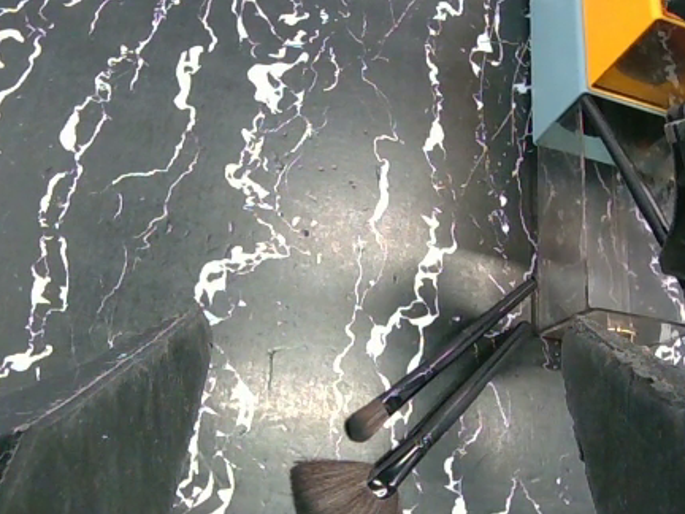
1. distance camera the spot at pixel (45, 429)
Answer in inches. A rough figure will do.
3 inches
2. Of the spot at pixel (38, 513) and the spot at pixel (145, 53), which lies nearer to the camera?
the spot at pixel (38, 513)
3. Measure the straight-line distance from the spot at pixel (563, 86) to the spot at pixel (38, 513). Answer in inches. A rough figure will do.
17 inches
